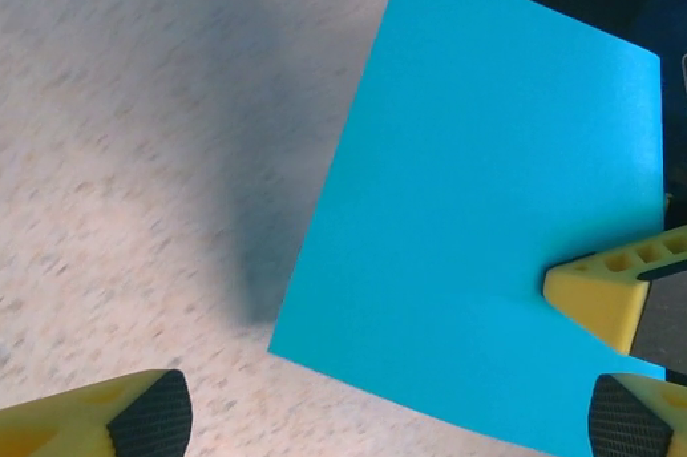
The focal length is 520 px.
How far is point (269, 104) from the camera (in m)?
0.334
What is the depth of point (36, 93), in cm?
22.8
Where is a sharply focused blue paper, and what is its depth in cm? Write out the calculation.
Pixel: (497, 156)
Edge pixels: (444, 418), (582, 24)
Apparent span = √((582 − 444)² + (418 − 24)²) = 417 px
Actual span ≈ 17.0 cm
Depth = focal length × actual span ÷ apparent span = 520 × 17.0 ÷ 417 = 21.2 cm
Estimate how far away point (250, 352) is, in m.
0.282
